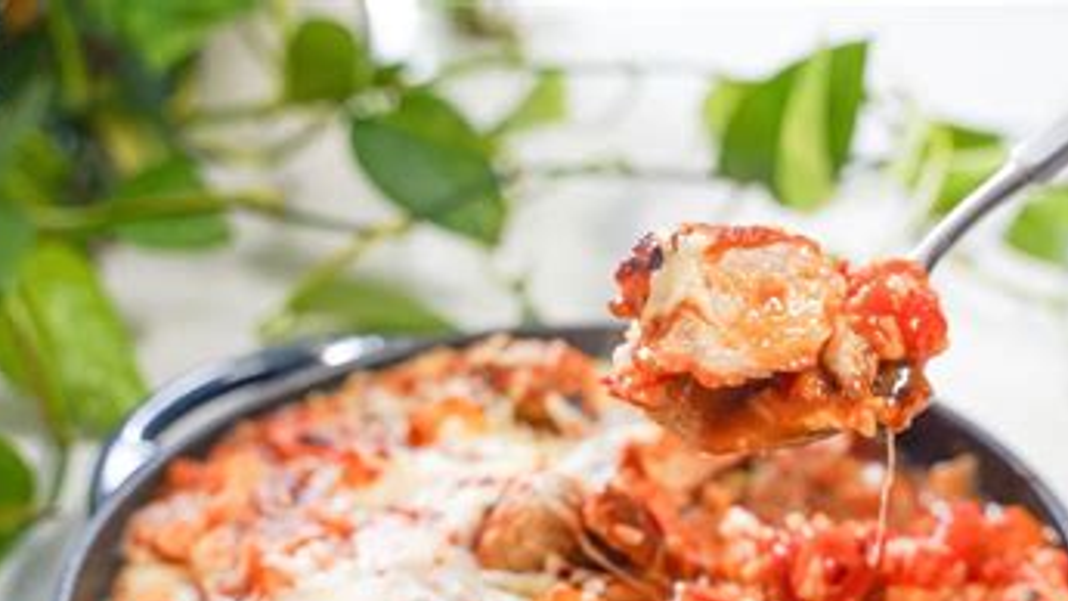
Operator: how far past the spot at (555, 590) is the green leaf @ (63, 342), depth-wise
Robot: My estimate is 17.3 cm.
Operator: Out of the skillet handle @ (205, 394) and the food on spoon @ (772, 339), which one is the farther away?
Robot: I'd go with the skillet handle.
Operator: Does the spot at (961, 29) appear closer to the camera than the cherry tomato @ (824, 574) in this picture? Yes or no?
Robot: No
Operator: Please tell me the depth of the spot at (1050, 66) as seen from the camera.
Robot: That's 99.5 cm.
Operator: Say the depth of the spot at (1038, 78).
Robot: Somewhere near 98.7 cm.
